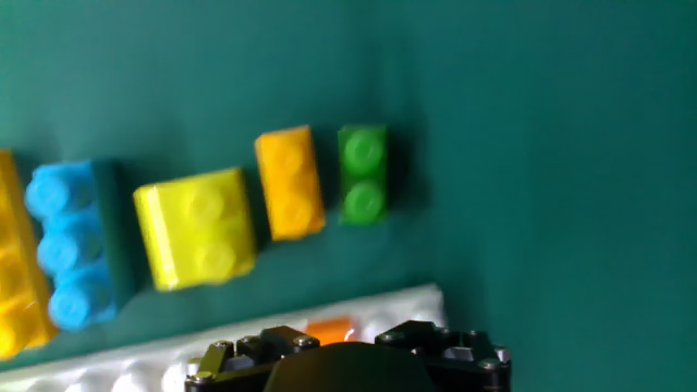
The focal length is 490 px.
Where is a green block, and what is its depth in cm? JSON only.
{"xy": [362, 137], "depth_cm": 29.3}
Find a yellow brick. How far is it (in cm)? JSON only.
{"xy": [192, 208], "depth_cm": 27.4}
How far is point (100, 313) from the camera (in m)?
0.29
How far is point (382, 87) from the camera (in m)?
0.32
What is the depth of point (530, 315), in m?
0.36
